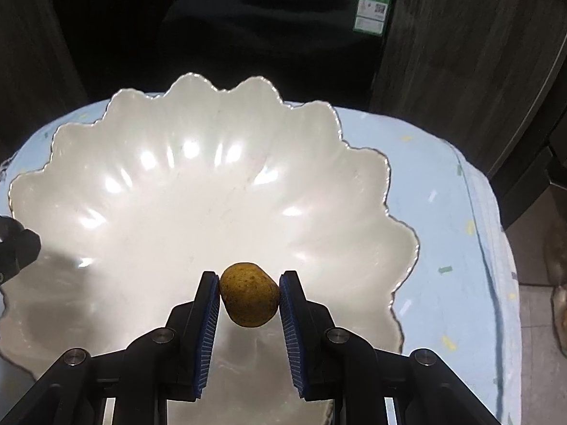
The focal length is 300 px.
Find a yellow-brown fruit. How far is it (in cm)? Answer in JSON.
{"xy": [248, 294], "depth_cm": 11.1}
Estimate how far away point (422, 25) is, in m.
0.32
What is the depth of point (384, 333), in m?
0.13
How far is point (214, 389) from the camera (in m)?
0.16
